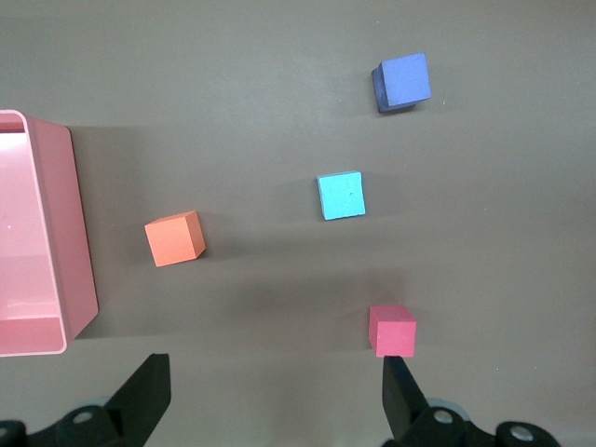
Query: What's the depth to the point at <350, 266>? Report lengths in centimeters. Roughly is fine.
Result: 58 centimeters
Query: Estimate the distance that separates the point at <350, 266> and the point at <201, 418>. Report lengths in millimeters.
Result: 375 millimeters
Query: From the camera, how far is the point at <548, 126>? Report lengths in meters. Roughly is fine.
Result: 0.55 meters
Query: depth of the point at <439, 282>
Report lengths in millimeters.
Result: 592 millimeters
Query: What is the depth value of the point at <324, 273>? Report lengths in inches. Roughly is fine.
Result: 23 inches
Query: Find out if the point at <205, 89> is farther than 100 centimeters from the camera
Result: no
